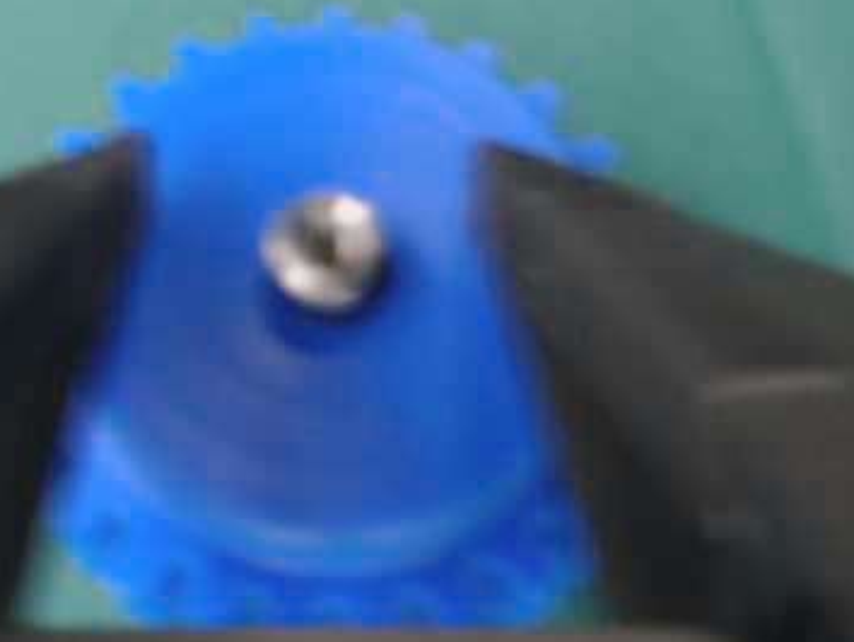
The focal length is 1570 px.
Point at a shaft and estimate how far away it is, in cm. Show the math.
Pixel: (324, 247)
Edges: (261, 252), (384, 252)
Apparent span = 384 − 261 = 123 px
True span ≈ 1.3 cm
Distance from the camera = focal length × true span / apparent span = 1570 × 1.3 / 123 = 16.6 cm
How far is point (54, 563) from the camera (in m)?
0.197
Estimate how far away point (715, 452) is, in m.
0.105
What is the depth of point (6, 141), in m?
0.222
